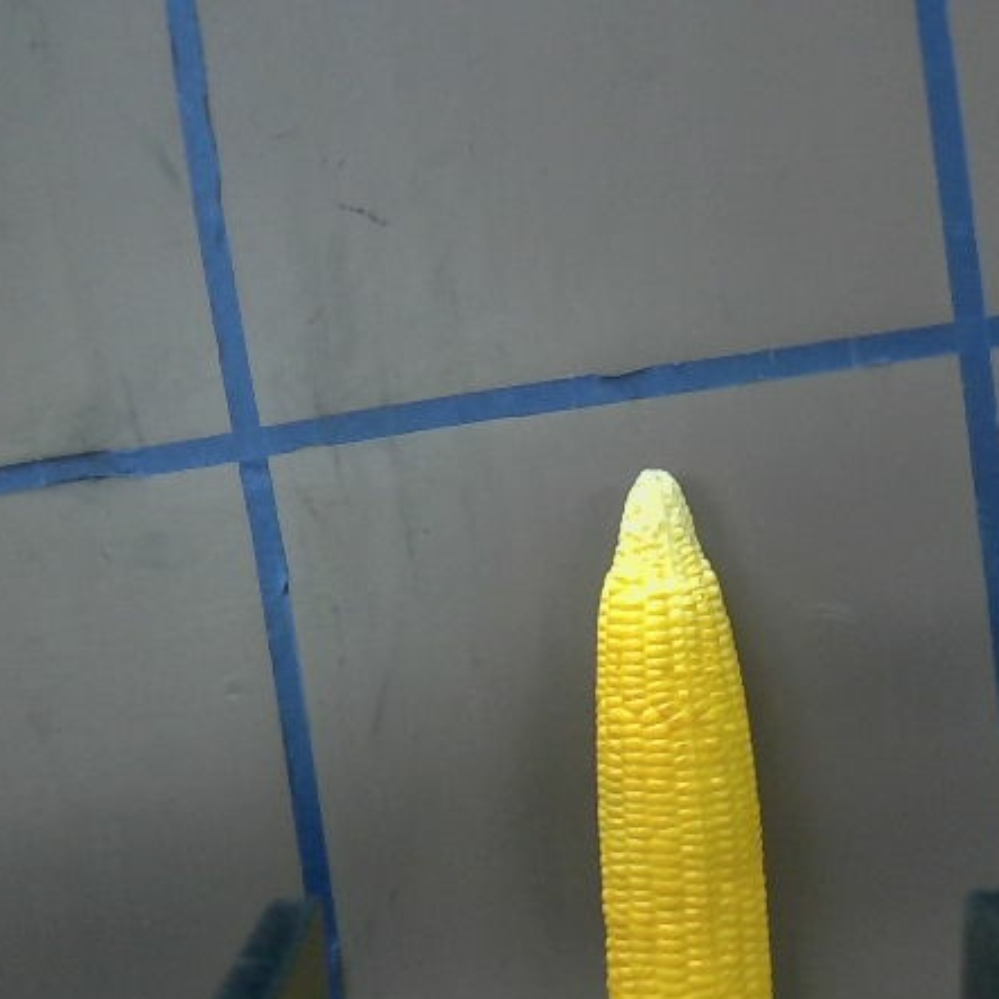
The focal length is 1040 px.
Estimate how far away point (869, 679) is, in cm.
33.9
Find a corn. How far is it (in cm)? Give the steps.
Position in the image: (679, 840)
Opposite edges: (598, 778), (751, 767)
Span in the image = sqrt((751 - 598)**2 + (778 - 767)**2) = 153 px
True span ~ 4.6 cm
Distance = focal length * true span / span in the image = 1040 * 4.6 / 153 = 31.3 cm
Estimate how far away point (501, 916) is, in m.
0.357
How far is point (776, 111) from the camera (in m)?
0.331
